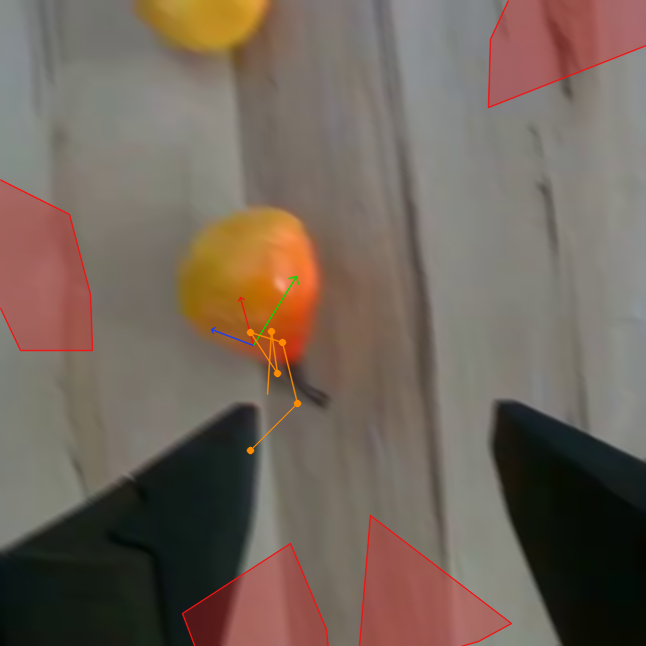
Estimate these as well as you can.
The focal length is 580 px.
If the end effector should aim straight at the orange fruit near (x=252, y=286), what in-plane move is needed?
Left 2.7 centimeters and up 2.1 centimeters.
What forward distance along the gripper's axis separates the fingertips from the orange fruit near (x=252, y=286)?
~1.8 centimeters.
